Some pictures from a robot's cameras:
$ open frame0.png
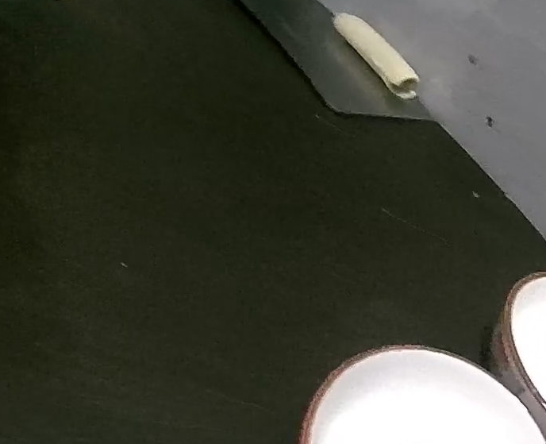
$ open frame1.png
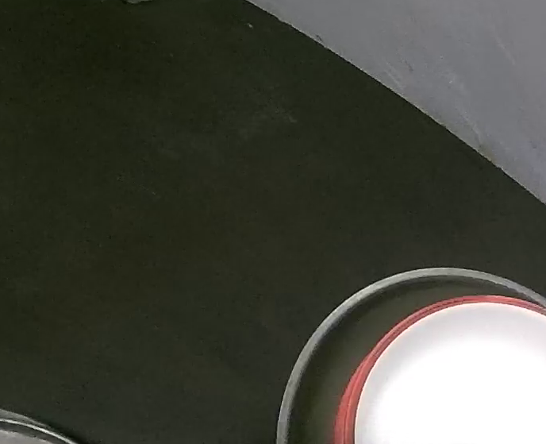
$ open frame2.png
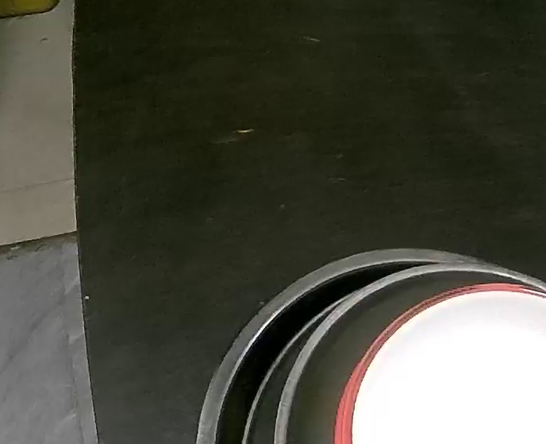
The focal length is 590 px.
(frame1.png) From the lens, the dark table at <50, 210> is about 29.2 cm away.
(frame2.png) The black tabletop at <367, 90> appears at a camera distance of 33.3 cm.
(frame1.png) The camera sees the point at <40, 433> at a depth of 18.2 cm.
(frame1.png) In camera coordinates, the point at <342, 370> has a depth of 15.9 cm.
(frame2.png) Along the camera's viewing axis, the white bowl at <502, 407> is 14.9 cm out.
